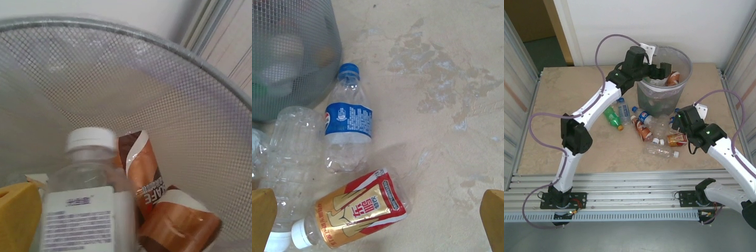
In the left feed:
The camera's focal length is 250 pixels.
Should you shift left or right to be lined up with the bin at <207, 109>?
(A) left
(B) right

B

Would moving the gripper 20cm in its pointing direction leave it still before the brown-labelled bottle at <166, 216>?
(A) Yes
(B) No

B

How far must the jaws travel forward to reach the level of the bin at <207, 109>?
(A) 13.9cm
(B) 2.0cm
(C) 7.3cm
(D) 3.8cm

A

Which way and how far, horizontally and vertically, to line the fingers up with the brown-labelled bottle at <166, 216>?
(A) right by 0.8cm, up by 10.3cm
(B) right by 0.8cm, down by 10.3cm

B

